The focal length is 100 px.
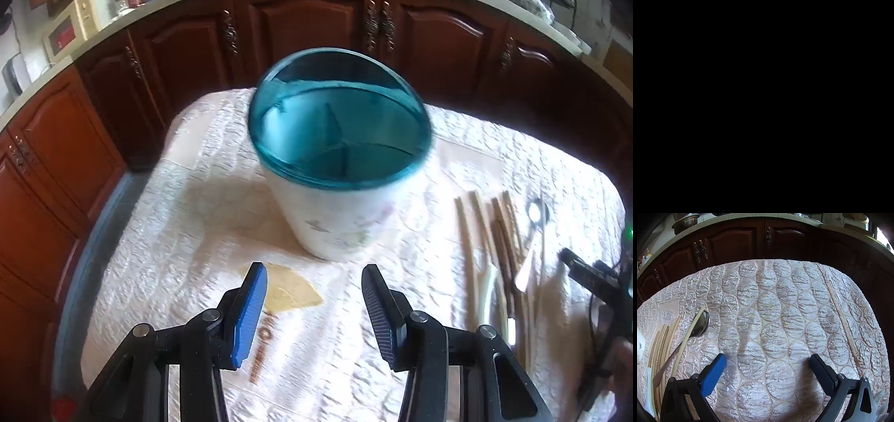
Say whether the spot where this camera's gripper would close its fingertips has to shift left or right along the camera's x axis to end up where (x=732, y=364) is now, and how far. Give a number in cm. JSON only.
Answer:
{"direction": "left", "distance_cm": 3.8}

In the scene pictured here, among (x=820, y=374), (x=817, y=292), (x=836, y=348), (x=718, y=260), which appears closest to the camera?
(x=820, y=374)

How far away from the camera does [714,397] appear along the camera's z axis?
0.075 m

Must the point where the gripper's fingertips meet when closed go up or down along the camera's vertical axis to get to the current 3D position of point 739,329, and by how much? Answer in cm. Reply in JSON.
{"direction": "up", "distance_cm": 3.4}

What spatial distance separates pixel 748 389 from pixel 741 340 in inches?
2.25

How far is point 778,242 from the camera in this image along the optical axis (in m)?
0.448

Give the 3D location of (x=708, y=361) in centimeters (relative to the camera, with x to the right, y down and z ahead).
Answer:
(-7.0, 4.1, 10.0)

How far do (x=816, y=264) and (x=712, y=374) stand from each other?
0.794 ft

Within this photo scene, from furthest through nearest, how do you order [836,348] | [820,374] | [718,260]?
[718,260], [836,348], [820,374]

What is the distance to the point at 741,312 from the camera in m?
0.134

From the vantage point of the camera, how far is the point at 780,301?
13.7 cm

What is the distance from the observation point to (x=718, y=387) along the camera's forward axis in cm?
8.3

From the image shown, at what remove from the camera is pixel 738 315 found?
0.133m

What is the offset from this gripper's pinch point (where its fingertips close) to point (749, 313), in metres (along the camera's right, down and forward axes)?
(-0.024, -0.055, 0.004)

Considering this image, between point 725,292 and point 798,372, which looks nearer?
point 798,372

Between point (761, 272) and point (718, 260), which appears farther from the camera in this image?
point (718, 260)

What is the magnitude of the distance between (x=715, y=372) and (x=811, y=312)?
140 mm

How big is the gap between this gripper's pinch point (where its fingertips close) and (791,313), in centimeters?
6.4

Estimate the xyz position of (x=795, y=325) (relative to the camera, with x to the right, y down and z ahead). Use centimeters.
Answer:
(3.8, -0.2, 12.4)

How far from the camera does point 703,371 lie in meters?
0.068

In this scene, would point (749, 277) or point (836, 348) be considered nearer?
point (836, 348)

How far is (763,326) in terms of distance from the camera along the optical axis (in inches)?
4.92

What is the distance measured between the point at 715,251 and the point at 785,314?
1.988 feet

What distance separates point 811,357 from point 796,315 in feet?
0.193

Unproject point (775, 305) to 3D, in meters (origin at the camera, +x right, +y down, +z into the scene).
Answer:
(0.013, -0.031, 0.135)

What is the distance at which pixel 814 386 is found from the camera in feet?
0.271

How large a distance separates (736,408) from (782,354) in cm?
7.8
